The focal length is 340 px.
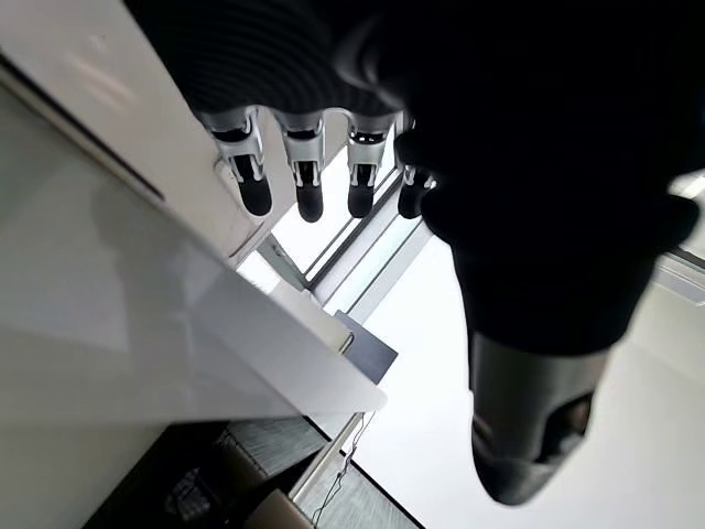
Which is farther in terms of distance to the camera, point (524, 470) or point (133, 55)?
point (133, 55)

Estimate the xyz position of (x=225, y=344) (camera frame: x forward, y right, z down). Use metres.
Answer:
(0.117, -0.045, 0.021)

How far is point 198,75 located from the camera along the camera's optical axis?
70 mm

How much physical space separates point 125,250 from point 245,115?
54 millimetres

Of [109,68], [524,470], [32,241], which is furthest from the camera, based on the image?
[109,68]

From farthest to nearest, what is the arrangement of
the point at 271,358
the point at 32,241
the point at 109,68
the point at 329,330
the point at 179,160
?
the point at 329,330
the point at 179,160
the point at 109,68
the point at 271,358
the point at 32,241

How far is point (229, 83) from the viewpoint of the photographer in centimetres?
7.1

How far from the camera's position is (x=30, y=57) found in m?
0.42

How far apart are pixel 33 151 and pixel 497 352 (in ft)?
0.24

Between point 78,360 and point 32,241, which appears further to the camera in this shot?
point 78,360

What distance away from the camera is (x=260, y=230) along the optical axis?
94.9cm

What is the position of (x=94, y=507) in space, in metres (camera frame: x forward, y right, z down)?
(0.136, -0.105, 0.089)

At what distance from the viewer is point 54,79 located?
1.482ft

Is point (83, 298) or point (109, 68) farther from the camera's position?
point (109, 68)

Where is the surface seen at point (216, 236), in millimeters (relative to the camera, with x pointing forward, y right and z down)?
(835, -343, -115)

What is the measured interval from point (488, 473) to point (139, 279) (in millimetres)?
86

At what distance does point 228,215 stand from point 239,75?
0.82 meters

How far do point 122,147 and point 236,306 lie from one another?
0.62 metres

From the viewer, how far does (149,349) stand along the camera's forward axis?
0.09 m

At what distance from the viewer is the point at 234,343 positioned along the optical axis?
0.400 ft

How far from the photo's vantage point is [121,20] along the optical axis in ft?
1.56

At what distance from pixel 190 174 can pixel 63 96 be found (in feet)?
0.77

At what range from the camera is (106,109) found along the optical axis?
520 mm
